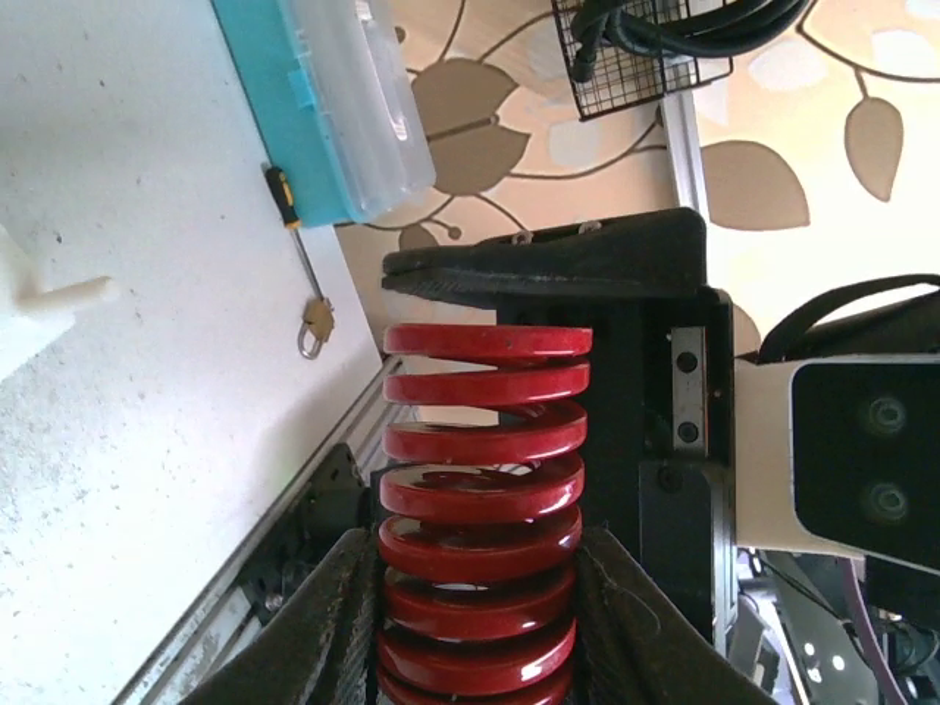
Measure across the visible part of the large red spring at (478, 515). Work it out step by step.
True size ≈ 2.9 cm
Opposite edges: (396, 513), (581, 518)
Apparent size = √((581 − 396)² + (518 − 513)²) = 185 px
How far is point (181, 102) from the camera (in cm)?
47.1
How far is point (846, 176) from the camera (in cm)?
61.3
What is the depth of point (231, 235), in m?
0.504
